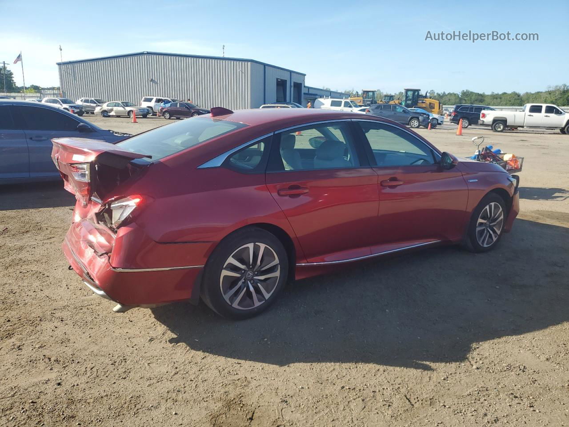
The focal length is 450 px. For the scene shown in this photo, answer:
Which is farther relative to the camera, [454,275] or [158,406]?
[454,275]

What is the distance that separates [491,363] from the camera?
3006mm

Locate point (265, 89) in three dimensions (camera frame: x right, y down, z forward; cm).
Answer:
(-199, -1308, 4691)

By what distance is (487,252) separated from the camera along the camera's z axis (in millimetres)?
5117

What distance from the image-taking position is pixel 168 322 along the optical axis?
345cm

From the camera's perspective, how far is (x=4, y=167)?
23.4ft

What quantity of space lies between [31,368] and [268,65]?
47.1 meters

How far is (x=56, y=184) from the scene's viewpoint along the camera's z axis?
27.4 ft

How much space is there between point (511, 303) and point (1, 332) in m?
4.09

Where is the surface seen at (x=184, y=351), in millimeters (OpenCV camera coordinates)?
(-689, 950, 3076)

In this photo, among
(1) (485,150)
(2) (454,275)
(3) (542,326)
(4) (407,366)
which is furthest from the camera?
(1) (485,150)

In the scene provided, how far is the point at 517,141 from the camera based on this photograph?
2131 cm

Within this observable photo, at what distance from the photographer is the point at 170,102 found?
121 feet

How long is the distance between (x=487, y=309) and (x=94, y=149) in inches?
132

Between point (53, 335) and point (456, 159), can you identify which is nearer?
point (53, 335)

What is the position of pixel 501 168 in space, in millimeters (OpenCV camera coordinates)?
(2548, -529, 5227)

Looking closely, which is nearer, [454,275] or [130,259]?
[130,259]

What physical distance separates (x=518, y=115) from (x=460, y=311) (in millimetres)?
28622

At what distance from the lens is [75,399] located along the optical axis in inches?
100

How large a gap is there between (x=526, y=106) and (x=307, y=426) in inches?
1205

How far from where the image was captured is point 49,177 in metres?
7.50

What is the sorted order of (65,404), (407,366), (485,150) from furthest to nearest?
(485,150), (407,366), (65,404)

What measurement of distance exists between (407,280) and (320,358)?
1.62 meters
